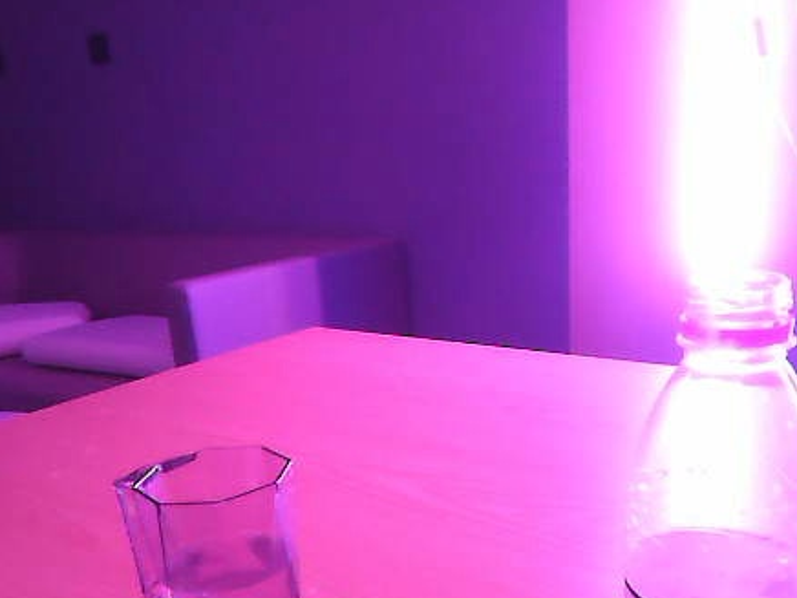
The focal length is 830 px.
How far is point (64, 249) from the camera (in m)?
3.050
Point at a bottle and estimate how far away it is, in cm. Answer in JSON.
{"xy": [726, 587], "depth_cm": 25.0}
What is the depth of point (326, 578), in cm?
54.2
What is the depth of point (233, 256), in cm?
265.4
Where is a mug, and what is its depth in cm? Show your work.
Position in the image: (220, 551)
Edge pixels: (133, 561), (292, 551)
Size in pixels = √((292 - 133)² + (561 - 551)²) = 159 px
Actual size ≈ 8.4 cm
Distance = focal length × actual size / size in pixels = 830 × 8.4 / 159 = 43.8 cm
